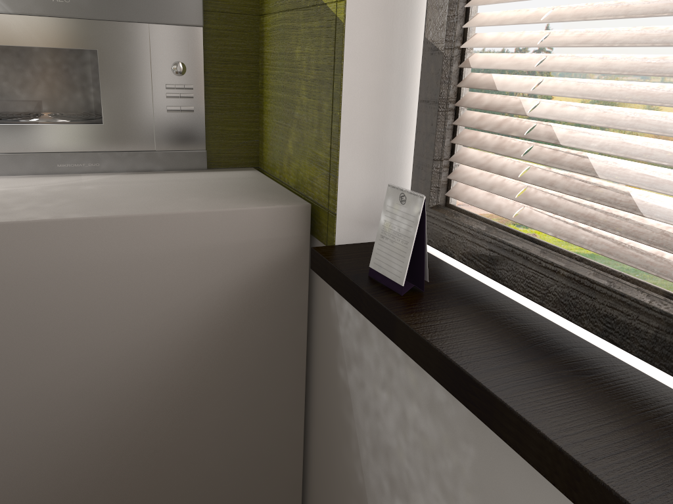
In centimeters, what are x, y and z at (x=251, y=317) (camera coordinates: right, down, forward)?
(-19, 15, 132)

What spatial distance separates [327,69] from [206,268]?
49cm

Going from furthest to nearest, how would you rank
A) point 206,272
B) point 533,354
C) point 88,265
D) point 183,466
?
point 183,466, point 206,272, point 88,265, point 533,354

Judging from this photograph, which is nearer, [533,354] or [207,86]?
[533,354]

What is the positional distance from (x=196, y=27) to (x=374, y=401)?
3.43 ft

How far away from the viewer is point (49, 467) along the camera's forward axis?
48.6 inches

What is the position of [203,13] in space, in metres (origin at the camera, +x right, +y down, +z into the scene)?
(-0.35, -0.62, 1.52)

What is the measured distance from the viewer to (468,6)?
1.05m

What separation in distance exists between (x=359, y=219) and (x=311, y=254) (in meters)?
0.13

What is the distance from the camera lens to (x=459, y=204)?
941 centimetres

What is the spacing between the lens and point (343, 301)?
48.3 inches

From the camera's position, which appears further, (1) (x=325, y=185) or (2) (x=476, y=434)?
(1) (x=325, y=185)

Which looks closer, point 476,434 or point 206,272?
point 476,434

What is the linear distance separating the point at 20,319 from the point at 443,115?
903 mm

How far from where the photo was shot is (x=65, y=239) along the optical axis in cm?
111

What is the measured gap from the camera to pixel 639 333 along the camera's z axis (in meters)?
0.75

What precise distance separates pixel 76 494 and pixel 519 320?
3.36ft

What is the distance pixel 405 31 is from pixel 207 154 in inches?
27.8

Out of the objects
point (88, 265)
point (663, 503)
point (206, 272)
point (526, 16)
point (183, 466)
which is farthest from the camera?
point (183, 466)

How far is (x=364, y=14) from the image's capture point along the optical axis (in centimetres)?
111

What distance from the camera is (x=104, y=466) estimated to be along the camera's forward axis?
1285 mm

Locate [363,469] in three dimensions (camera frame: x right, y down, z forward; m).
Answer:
(0.06, 0.45, 1.21)

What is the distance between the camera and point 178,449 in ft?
4.42
